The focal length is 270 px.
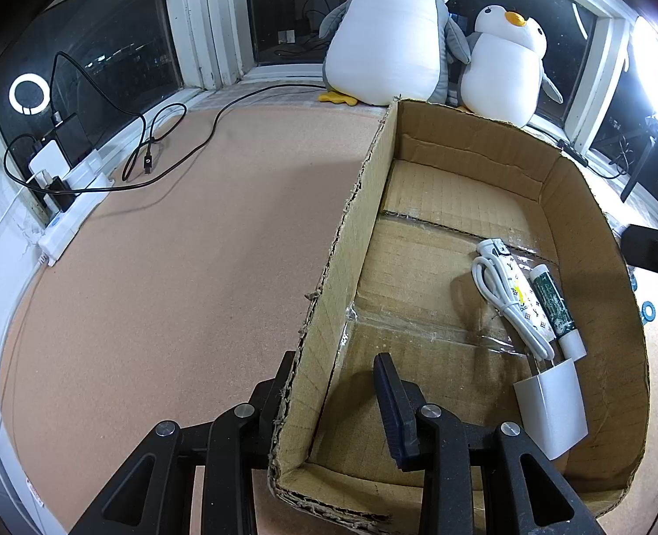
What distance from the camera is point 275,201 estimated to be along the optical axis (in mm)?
204

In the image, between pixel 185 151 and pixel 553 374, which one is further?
pixel 185 151

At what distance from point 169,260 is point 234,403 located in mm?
117

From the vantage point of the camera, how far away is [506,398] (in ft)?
0.355

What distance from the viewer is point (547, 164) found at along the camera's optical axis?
0.561ft

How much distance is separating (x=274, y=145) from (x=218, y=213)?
0.106 meters

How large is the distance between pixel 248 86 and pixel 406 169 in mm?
400

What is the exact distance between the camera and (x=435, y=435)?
6.2 cm

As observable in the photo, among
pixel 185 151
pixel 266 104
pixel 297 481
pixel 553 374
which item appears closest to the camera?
pixel 297 481

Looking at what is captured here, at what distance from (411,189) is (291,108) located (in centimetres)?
23.0

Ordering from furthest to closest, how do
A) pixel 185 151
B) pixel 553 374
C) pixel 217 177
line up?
pixel 185 151, pixel 217 177, pixel 553 374

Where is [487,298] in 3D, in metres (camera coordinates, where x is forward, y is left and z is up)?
(0.136, -0.091, -0.017)

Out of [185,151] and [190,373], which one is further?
[185,151]

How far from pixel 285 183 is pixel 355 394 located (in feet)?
0.563

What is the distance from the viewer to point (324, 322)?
0.094m

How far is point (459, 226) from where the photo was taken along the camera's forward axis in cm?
17.7

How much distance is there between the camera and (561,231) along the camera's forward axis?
0.523 ft

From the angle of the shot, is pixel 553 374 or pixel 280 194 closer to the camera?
pixel 553 374

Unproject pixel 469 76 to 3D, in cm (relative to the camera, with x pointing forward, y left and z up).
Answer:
(27.0, -19.0, 27.4)

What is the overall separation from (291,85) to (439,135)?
32.1 cm

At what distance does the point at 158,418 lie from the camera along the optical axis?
0.113m

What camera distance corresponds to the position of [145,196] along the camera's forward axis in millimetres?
228

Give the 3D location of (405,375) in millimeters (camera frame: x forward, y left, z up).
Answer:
(122, -38, -53)
